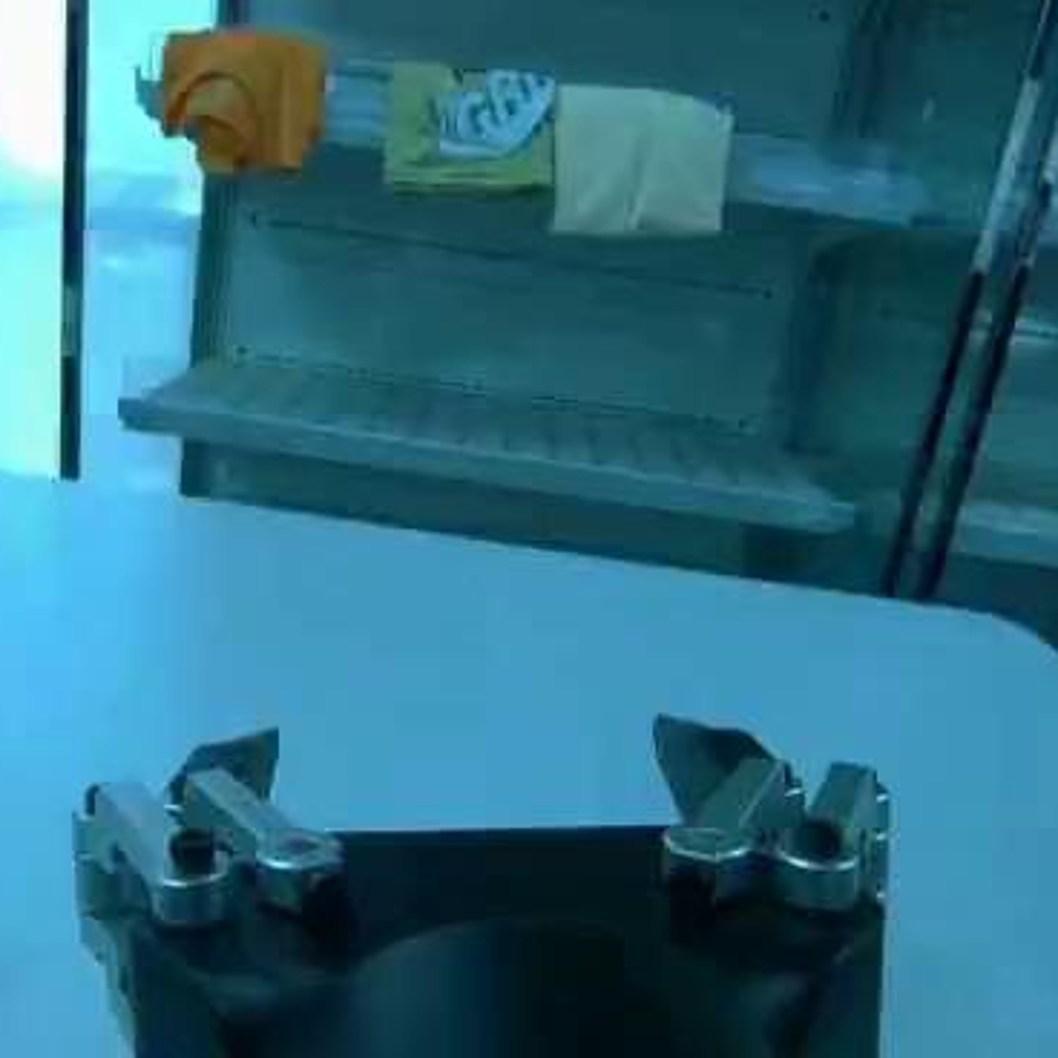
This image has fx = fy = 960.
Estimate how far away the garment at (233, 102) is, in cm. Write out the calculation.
True size ≈ 18.0 cm
Edge pixels: (165, 102), (323, 102)
Size in pixels = 323 - 165 = 158 px
Distance from the camera = focal length × true size / size in pixels = 960 × 18.0 / 158 = 109.4 cm
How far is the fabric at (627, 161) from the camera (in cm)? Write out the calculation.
True size ≈ 18.9 cm
Edge pixels: (555, 160), (724, 164)
Size in pixels = √((724 - 555)² + (164 - 160)²) = 169 px
Distance from the camera = focal length × true size / size in pixels = 960 × 18.9 / 169 = 107.4 cm
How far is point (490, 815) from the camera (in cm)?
33.3
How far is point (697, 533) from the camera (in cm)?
151.0
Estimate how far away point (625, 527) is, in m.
1.520
